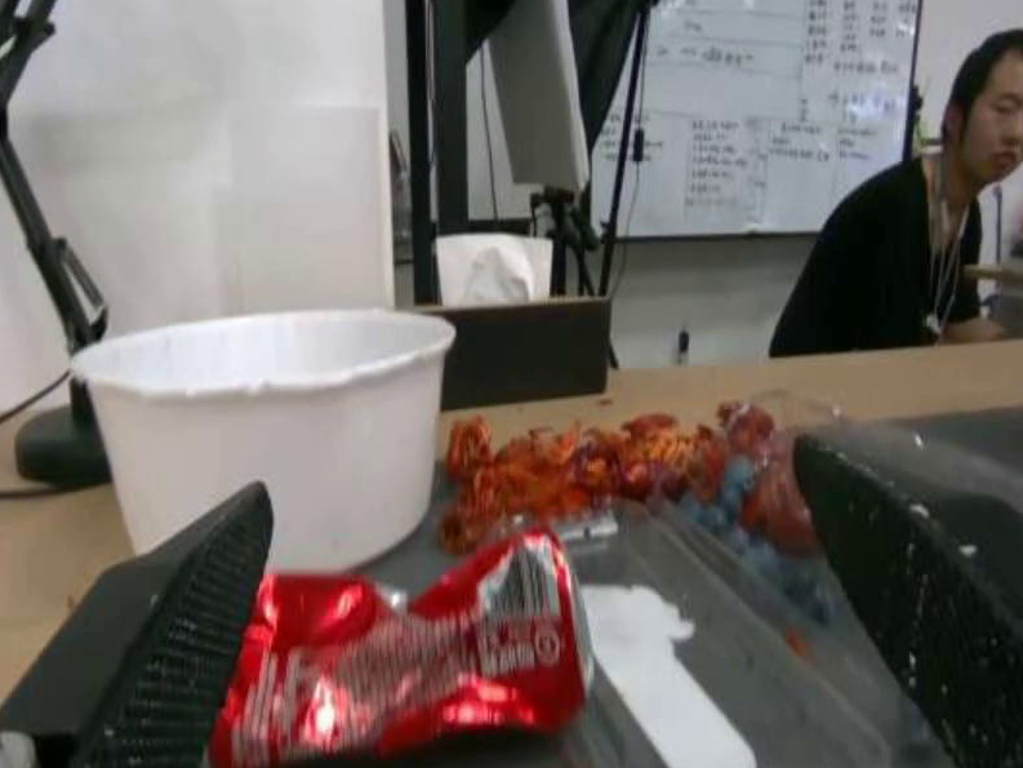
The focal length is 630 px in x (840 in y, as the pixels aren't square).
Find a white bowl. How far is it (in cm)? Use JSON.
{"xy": [268, 421], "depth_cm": 30.9}
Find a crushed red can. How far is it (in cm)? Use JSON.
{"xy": [400, 658], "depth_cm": 21.9}
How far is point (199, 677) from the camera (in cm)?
9.0
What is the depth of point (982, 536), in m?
0.084
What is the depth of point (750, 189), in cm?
264.0
